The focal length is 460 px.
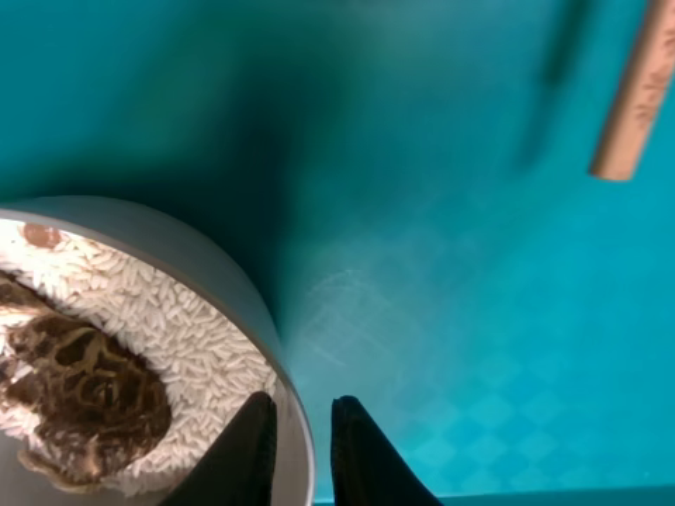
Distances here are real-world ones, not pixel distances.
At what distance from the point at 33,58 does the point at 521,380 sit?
0.545 feet

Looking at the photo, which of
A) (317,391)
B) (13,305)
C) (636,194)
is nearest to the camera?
(13,305)

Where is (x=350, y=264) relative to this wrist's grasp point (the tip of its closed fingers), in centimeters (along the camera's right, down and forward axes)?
(1.1, -3.1, 3.7)

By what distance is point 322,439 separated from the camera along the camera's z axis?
157 millimetres

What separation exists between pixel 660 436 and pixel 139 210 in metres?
0.186

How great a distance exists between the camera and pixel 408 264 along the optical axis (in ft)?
0.436

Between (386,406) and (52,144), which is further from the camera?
(386,406)

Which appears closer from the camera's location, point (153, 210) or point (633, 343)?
point (153, 210)

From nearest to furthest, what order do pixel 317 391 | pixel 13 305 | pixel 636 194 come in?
1. pixel 13 305
2. pixel 636 194
3. pixel 317 391

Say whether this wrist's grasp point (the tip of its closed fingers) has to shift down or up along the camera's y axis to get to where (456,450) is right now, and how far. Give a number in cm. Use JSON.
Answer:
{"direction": "down", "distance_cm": 3.5}

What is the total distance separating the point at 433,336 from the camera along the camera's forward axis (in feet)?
0.469

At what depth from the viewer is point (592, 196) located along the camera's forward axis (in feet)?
0.420

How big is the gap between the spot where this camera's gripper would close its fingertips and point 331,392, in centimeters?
5.6

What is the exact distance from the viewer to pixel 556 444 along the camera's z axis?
16.4cm

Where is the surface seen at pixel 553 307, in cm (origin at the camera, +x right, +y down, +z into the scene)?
(6.4, 1.6, 14.1)

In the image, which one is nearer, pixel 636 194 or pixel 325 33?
pixel 325 33

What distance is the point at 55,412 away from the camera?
0.107 meters

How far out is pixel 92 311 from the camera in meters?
0.117

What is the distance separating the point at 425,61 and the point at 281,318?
0.264ft

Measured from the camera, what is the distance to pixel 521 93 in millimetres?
116

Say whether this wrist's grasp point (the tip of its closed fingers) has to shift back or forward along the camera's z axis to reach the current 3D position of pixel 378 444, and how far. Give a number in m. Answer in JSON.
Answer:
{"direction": "back", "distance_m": 0.024}

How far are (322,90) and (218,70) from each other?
2.6 cm

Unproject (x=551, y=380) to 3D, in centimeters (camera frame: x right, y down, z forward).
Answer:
(6.9, 4.1, 15.2)

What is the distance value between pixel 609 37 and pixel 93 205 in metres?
0.131

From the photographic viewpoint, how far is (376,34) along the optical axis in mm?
109

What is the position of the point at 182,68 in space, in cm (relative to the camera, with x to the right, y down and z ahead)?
(-3.8, -4.5, 10.8)

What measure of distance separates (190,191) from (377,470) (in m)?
0.086
